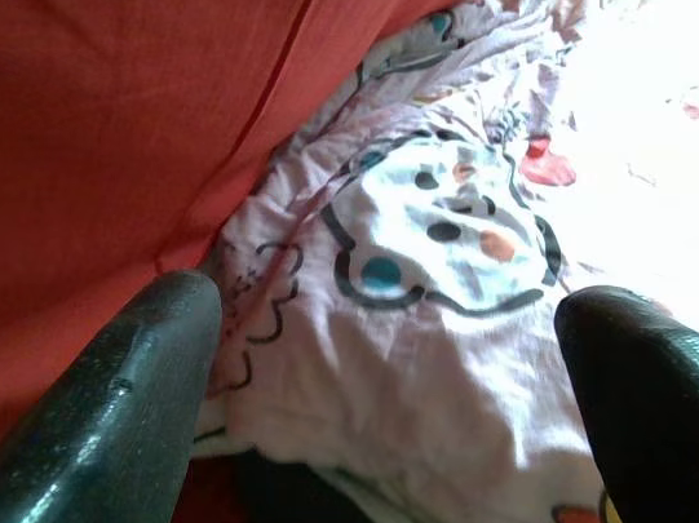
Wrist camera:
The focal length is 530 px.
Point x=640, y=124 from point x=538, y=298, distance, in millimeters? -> 305 mm.
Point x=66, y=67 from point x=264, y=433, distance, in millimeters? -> 272 mm.
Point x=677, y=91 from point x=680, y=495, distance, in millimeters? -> 672 mm.
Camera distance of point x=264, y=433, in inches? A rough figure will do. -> 14 in.
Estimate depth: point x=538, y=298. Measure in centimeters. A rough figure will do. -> 34 cm.
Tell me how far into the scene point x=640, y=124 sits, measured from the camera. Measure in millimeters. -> 531 mm.
